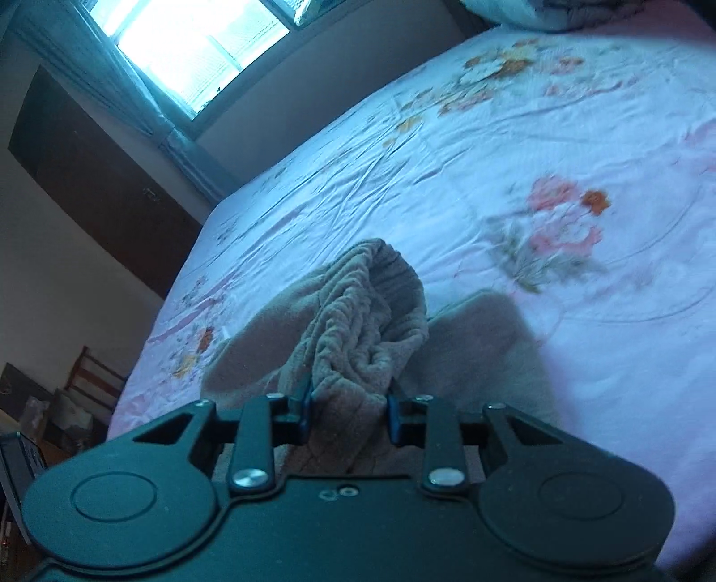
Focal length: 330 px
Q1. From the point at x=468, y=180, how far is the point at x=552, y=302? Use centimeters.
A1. 21.4 cm

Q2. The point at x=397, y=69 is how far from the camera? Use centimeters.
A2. 135.3 cm

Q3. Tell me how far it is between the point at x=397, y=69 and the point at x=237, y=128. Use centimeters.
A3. 90.9 cm

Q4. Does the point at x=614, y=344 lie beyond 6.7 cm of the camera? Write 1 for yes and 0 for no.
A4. 1

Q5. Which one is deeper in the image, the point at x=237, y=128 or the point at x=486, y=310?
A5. The point at x=237, y=128

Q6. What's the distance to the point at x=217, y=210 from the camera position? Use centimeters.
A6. 138.8 cm

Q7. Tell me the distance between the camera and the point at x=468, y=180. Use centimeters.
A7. 36.8 cm

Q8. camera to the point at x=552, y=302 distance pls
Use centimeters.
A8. 21.5 cm

